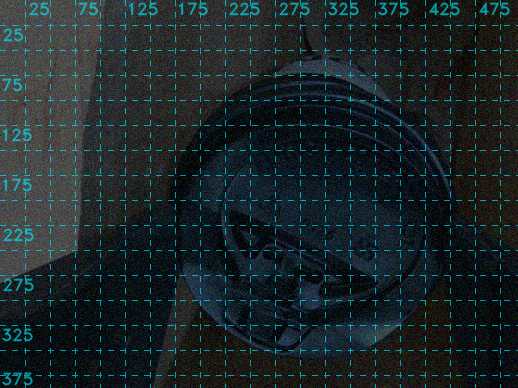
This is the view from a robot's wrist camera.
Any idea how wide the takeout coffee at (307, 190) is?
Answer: Roughly 3.2 inches.
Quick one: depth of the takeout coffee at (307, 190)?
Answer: About 5.4 inches from the camera.
